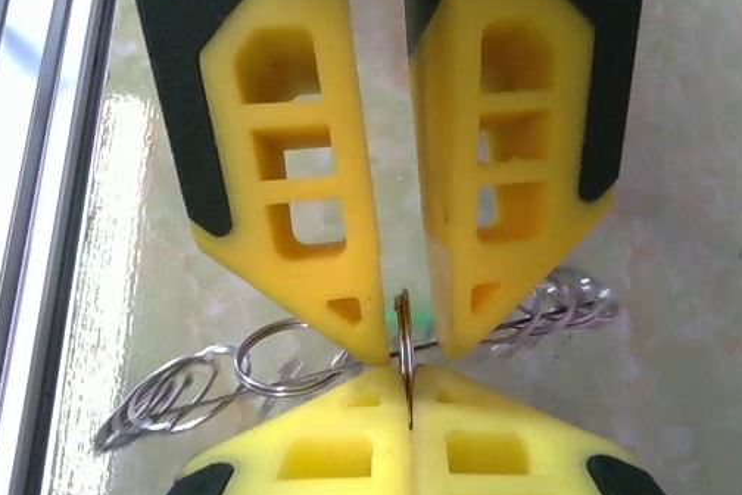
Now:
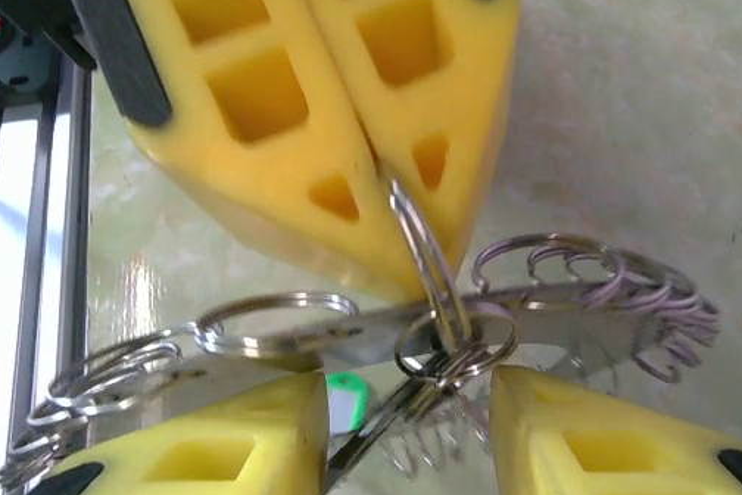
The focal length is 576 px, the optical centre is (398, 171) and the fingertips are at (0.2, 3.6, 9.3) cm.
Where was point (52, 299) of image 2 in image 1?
[57, 153]
